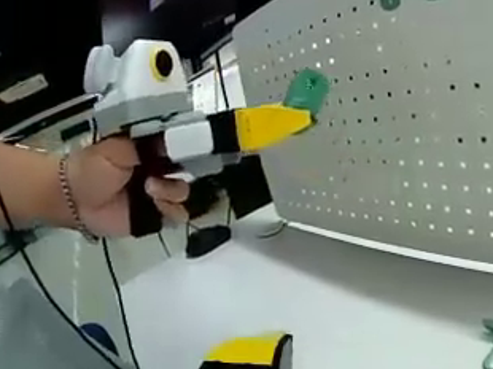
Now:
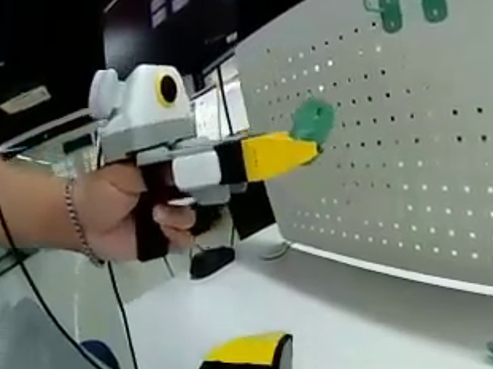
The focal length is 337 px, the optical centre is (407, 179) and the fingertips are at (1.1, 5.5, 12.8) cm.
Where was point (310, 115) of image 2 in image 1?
[303, 85]
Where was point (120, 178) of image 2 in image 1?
[114, 153]
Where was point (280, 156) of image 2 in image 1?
[273, 125]
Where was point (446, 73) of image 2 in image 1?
[444, 50]
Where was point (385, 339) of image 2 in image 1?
[379, 313]
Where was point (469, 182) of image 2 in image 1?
[466, 158]
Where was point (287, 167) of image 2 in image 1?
[279, 136]
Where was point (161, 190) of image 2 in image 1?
[154, 162]
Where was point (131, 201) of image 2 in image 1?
[124, 175]
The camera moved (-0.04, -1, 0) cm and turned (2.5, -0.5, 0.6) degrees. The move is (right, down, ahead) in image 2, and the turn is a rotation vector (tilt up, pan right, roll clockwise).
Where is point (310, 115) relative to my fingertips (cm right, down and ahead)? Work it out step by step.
Match in image 1: (303, 85)
Lens distortion: too large to triangulate
Depth by eye ≈ 21.0 cm
Right of the camera ≈ -6.3 cm
Down from the camera ≈ -4.2 cm
Offset = (right, down, depth) - fingertips = (-6.3, -4.2, 21.0) - (1.1, 5.5, 12.8) = (-7.4, -9.7, 8.2) cm
Between the fingers? no
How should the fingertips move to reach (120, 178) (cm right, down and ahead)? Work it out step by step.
Match in image 1: (114, 153)
Lens distortion: too large to triangulate
Depth by eye ≈ 17.9 cm
Right of the camera ≈ -21.0 cm
Down from the camera ≈ -0.1 cm
Offset = (right, down, depth) - fingertips = (-21.0, -0.1, 17.9) - (1.1, 5.5, 12.8) = (-22.1, -5.6, 5.1) cm
Between the fingers? no
